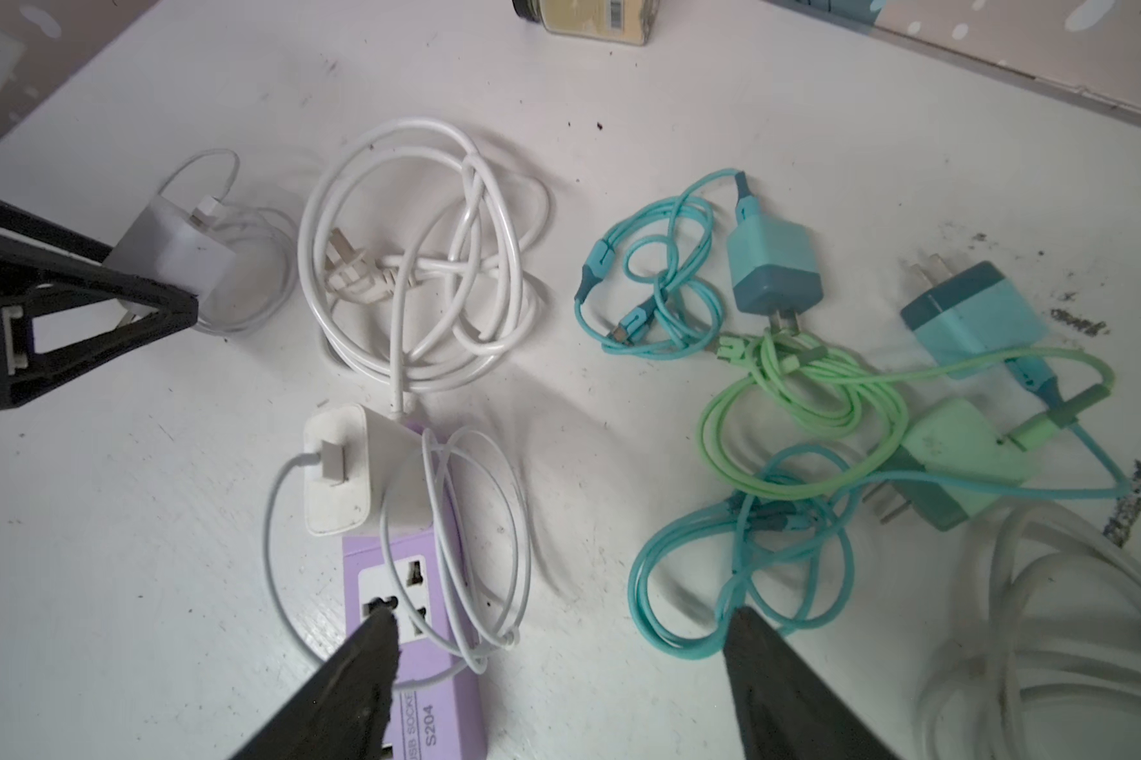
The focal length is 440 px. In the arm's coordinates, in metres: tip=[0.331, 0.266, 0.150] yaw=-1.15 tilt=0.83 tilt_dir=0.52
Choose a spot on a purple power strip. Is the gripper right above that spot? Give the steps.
Purple power strip: pixel (435, 739)
Spot straight below the gripper: (588, 584)
Error right in the image ≈ -0.065 m
Error up in the image ≈ -0.055 m
Image right, in the arm's axes = (cos(yaw), sin(yaw)) = (cos(-1.15), sin(-1.15)) = (0.408, -0.913)
Image up, in the arm's axes = (-sin(yaw), cos(yaw)) = (0.913, 0.408)
Move = error right · image right + error up · image up = -0.065 · (0.408, -0.913) + (-0.055) · (0.913, 0.408) = (-0.077, 0.037) m
Target = tip + move = (0.331, 0.266) + (-0.077, 0.037) = (0.254, 0.303) m
Length of the move = √((-0.077)² + 0.037²) = 0.085 m
Lined up (within 0.02 m)? 0.085 ≥ 0.02, so no
